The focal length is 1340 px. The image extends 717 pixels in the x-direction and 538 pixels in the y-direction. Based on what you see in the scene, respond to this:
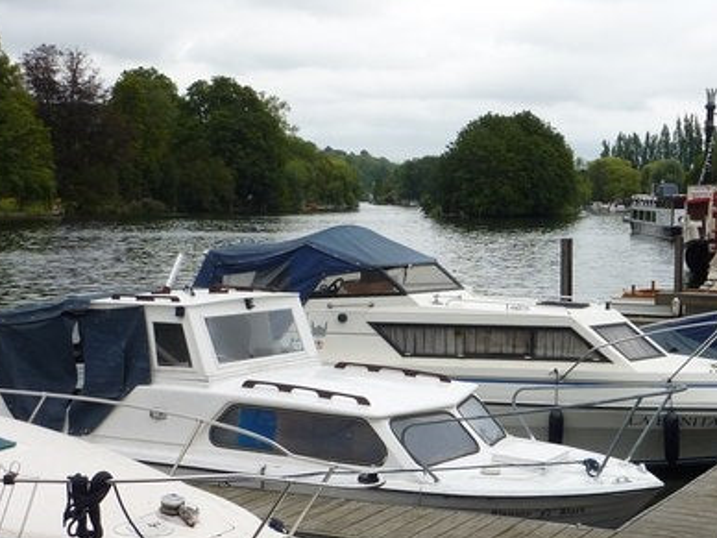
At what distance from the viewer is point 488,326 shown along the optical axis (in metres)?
18.9

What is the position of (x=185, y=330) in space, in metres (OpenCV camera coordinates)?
(-1.83, 0.65, 14.35)

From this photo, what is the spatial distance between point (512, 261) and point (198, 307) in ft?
176

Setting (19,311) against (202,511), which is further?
(19,311)

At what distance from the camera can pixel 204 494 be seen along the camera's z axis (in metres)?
10.4

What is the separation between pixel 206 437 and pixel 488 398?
5630 millimetres

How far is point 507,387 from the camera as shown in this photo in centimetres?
1839

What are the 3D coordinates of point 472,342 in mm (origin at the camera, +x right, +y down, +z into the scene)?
(1616, 1051, 18984)

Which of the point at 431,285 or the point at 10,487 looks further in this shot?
the point at 431,285

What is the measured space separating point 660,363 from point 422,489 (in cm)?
653

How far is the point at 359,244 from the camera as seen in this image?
20.3 m

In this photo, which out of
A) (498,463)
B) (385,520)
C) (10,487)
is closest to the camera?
(10,487)

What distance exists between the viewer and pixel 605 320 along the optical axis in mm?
18692

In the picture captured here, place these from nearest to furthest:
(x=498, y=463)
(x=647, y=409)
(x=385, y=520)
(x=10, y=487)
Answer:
1. (x=10, y=487)
2. (x=385, y=520)
3. (x=498, y=463)
4. (x=647, y=409)

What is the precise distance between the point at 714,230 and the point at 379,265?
117 ft

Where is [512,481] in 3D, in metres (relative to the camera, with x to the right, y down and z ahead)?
(1.53, 2.11, 13.14)

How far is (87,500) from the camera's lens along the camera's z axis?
873cm

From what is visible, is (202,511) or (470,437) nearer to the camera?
(202,511)

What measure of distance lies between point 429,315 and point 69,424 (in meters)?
6.23

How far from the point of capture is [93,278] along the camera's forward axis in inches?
2065

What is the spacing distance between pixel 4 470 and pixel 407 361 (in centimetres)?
990

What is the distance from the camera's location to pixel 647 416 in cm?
1762

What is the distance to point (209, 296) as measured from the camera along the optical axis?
1519 centimetres
